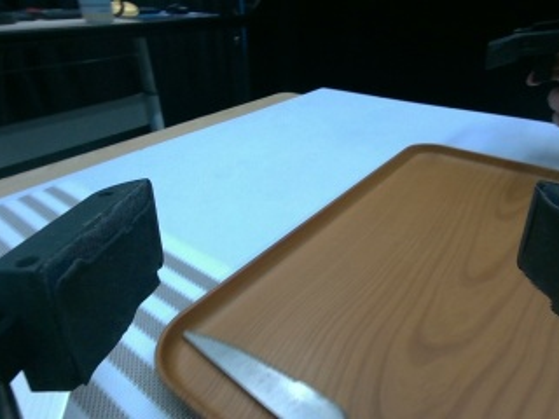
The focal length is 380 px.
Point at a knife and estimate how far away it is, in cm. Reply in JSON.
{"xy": [285, 395], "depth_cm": 18.1}
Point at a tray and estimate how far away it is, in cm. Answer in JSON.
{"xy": [388, 304], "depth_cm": 23.7}
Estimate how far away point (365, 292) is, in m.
0.246
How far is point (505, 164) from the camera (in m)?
0.411
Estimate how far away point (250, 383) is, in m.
0.186
